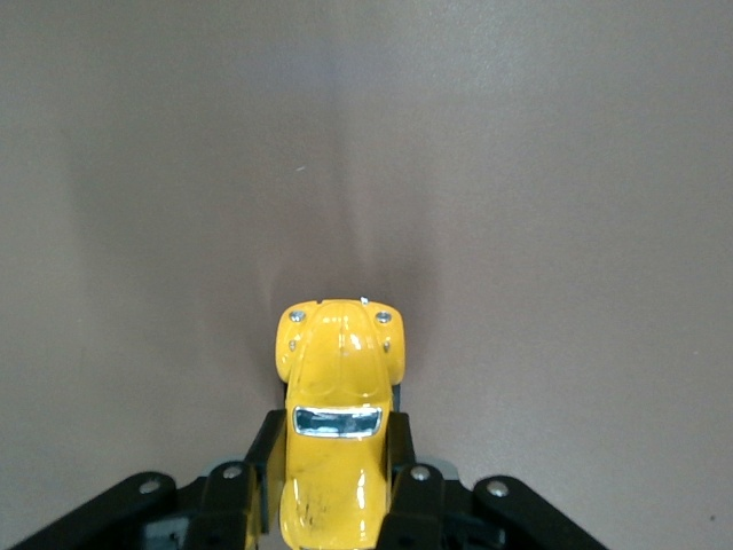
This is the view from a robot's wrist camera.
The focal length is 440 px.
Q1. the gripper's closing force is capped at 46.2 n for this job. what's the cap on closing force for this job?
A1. 46.2 n

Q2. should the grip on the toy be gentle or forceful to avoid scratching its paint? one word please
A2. gentle

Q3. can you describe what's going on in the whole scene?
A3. a shiny yellow toy car sits between two black gripper fingers at the bottom of the view. the rest is a plain greyish-brown surface with soft shadows and a few tiny specks.

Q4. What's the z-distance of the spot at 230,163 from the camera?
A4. Approx. 17.3 centimetres

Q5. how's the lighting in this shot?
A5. it's fairly dim and soft, with faint shadows on the surface and some bright glints on the shiny parts.

